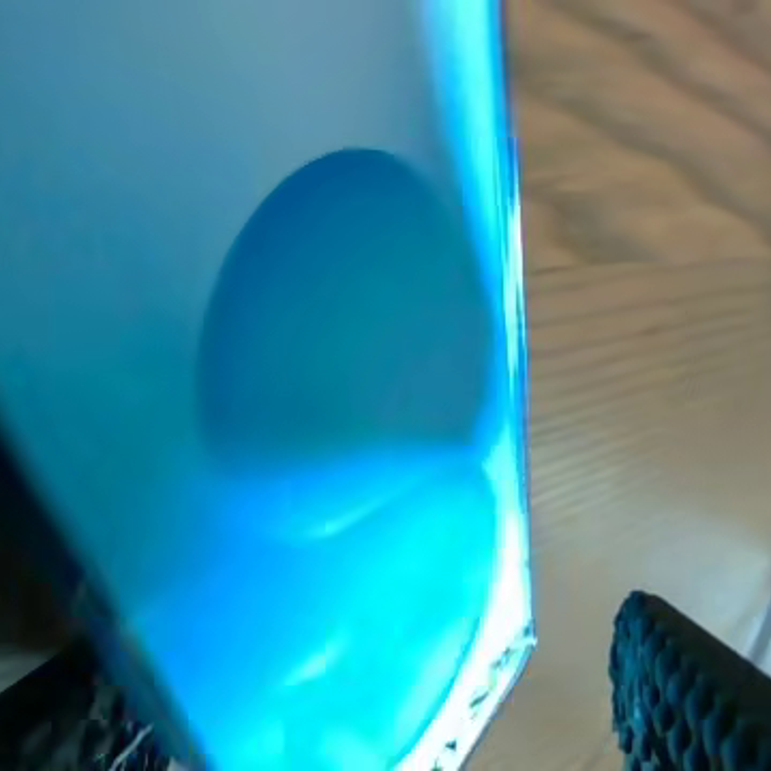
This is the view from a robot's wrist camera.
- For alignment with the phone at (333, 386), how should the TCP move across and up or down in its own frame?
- 0.008 m left / 0.033 m up
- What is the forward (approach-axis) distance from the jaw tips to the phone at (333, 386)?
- 0.009 m
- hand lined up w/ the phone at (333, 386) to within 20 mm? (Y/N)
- N
